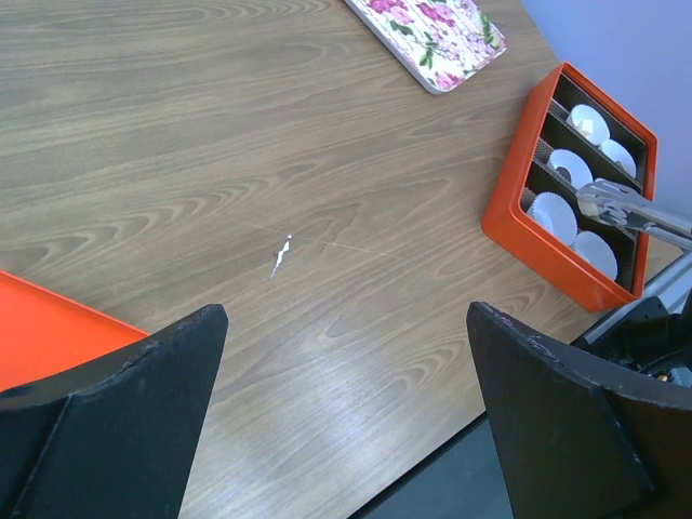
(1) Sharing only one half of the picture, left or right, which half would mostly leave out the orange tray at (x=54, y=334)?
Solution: right
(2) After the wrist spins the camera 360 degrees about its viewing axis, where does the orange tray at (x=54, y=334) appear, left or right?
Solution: left
